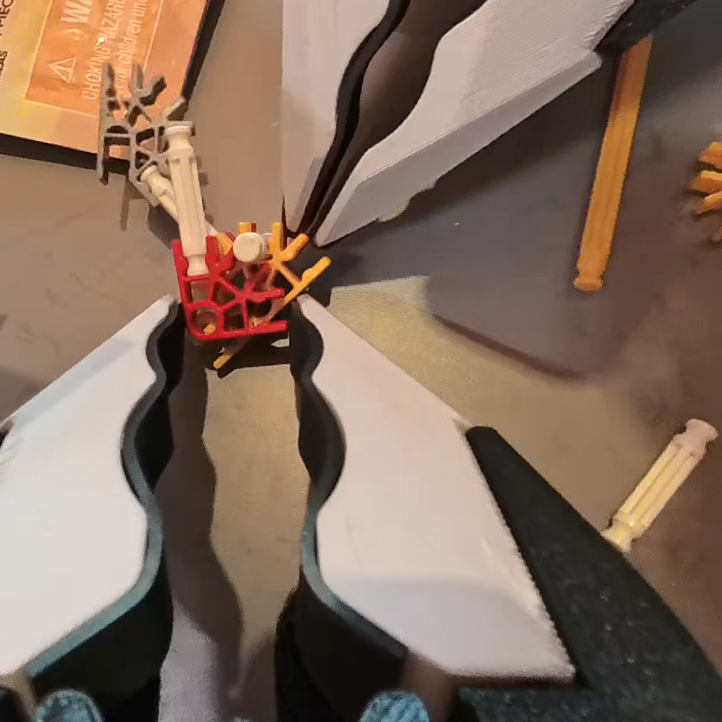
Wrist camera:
Checking point x=158, y=176 against point x=553, y=598, the one with less depth is point x=553, y=598.
The depth of point x=122, y=426 is nine centimetres.
The segment joining point x=67, y=695 and point x=143, y=156 has a length of thirteen centimetres.
The range from the camera to point x=67, y=695 is five centimetres.
The distance between the lens and point x=132, y=203 is seventeen centimetres.
A string stretched from point x=573, y=217 to point x=158, y=176 would measure ten centimetres.
Relative to the camera, point x=573, y=217 sits at a depth of seventeen centimetres.
